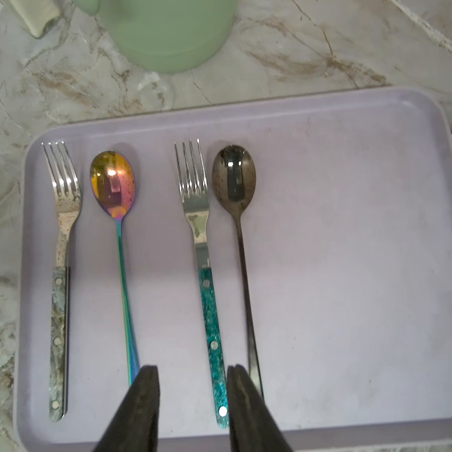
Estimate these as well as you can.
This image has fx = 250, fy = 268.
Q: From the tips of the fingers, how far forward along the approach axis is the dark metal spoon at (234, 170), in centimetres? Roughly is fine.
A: 15
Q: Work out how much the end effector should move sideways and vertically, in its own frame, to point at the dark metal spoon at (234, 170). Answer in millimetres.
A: right 32, up 35
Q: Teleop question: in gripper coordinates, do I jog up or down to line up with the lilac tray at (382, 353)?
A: down
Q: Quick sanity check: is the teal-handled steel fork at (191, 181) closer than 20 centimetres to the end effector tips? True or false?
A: True.
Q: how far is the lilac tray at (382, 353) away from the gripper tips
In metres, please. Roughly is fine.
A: 0.19
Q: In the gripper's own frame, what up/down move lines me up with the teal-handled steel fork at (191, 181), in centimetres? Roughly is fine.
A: up 2
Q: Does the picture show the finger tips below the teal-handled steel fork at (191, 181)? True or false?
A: True.
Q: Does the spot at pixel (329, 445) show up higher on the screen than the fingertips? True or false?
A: False.
